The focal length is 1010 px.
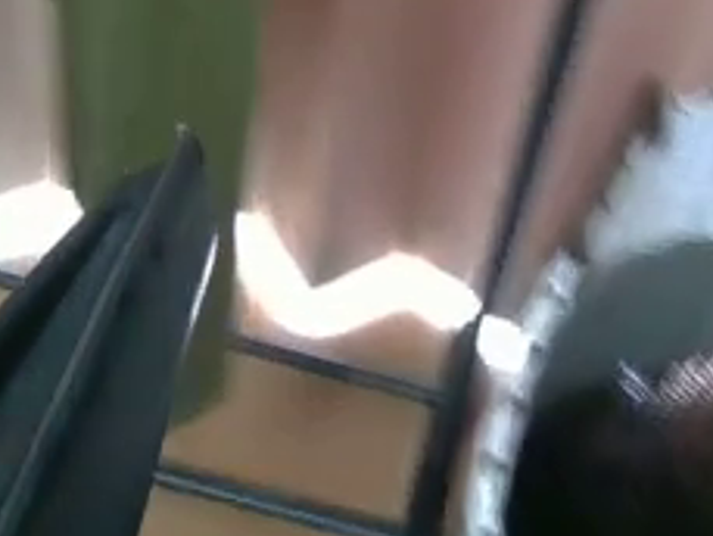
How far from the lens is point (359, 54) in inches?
33.94

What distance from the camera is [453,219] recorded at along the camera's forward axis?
3.319 ft

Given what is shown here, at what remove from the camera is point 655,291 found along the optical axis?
766 mm

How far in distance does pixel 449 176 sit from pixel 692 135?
13.81 inches

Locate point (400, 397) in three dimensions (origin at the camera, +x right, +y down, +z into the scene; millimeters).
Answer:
(44, 119, 947)

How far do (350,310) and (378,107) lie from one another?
21.1cm

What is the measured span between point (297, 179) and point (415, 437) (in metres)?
0.266

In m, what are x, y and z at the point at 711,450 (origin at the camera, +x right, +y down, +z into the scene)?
(0.312, 0.161, 0.856)

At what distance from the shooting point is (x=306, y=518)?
2.821 ft

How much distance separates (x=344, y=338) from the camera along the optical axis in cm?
98.3

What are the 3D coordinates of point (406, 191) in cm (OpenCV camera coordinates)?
(5.2, -7.4, 98.8)

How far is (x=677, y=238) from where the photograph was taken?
0.723 metres

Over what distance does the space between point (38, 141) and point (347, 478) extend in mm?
432

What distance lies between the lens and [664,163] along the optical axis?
63.9cm

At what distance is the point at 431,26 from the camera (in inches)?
32.88

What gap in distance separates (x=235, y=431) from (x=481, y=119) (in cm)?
34.9

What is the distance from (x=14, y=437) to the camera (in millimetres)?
121

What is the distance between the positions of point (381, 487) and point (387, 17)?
0.400 metres
